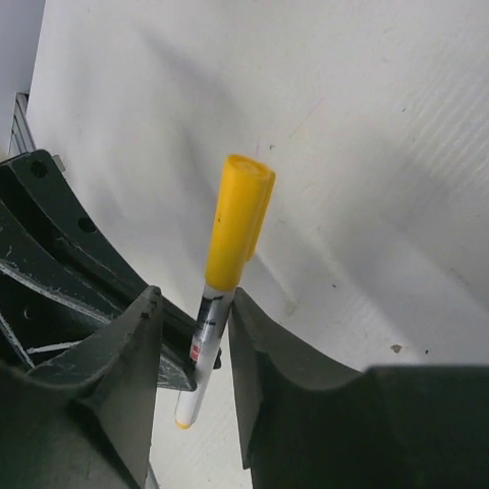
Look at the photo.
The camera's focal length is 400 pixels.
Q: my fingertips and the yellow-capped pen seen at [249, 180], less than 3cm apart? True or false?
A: False.
